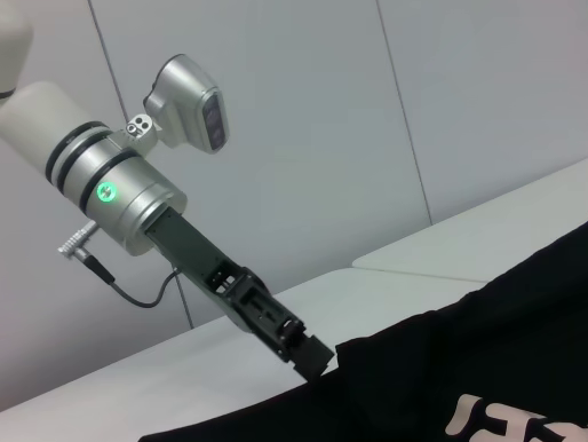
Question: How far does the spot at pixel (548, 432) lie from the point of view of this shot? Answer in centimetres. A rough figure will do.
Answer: Somewhere near 37 centimetres.

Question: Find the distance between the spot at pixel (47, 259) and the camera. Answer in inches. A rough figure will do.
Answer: Approximately 32 inches.

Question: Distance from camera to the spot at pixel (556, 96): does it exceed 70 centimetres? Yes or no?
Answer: yes

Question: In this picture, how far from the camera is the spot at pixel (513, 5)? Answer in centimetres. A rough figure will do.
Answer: The camera is 109 centimetres from the spot at pixel (513, 5).

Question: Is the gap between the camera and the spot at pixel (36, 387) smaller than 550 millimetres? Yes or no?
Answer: no

